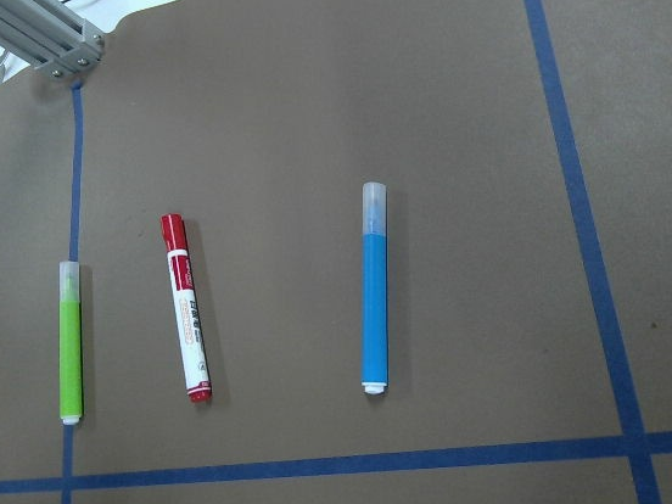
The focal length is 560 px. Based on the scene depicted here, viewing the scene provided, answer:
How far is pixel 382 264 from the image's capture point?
355 mm

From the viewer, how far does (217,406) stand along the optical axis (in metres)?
0.389

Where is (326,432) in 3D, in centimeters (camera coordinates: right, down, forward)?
(-0.6, 11.3, 35.3)

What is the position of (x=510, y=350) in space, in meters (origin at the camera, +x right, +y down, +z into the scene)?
(0.099, 0.055, 0.320)

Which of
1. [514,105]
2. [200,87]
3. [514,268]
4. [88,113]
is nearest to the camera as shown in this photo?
[514,268]

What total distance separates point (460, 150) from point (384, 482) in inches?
8.25

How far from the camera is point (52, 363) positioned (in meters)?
0.463

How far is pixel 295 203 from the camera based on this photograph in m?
0.404

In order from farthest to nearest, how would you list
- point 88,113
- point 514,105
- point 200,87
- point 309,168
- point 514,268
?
point 88,113, point 200,87, point 309,168, point 514,105, point 514,268

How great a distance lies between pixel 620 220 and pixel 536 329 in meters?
0.075

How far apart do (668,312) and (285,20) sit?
0.341 m

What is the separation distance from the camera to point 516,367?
317 mm

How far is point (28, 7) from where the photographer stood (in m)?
0.457

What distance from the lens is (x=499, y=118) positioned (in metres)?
0.356

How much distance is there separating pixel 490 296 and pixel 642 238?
86 millimetres

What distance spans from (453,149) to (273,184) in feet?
0.438

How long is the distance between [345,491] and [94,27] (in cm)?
46.2

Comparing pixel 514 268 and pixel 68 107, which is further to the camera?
pixel 68 107

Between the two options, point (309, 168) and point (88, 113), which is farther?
point (88, 113)

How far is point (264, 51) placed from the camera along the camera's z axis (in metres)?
0.449

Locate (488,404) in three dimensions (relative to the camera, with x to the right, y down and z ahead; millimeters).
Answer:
(86, 86, 318)

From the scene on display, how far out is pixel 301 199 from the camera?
0.402 m
